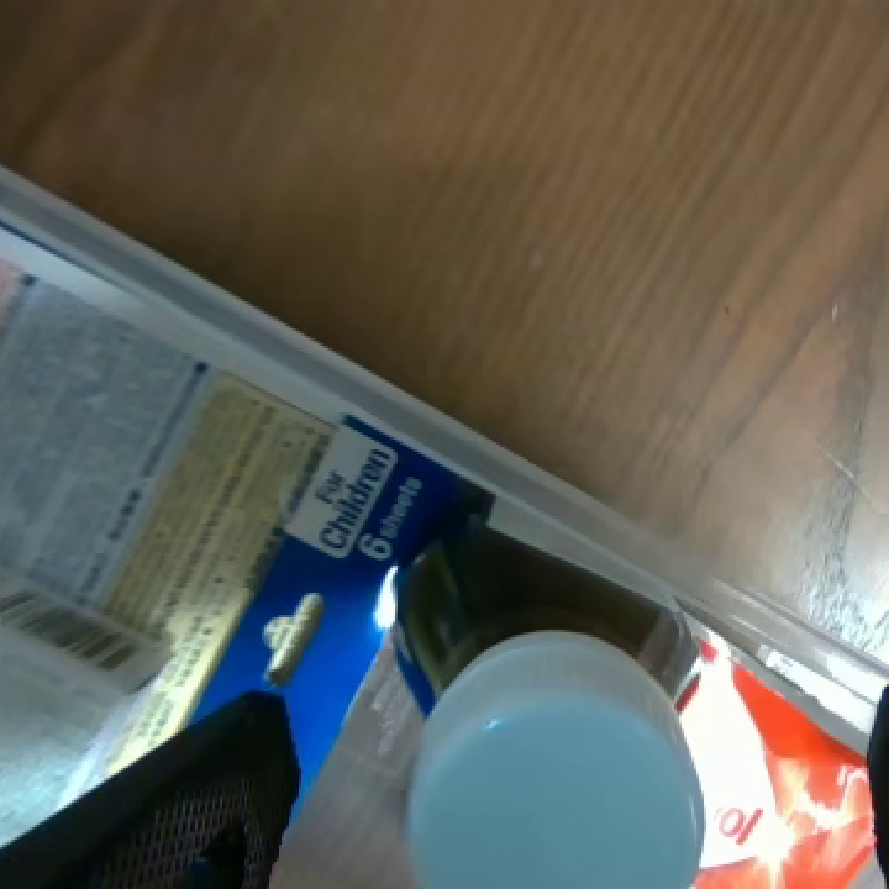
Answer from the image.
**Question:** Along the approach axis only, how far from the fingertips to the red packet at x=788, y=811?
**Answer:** 52 mm

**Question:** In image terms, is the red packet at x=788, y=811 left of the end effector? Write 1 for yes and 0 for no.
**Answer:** 0

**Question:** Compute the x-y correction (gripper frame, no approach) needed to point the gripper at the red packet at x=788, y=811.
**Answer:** right: 51 mm, then down: 77 mm

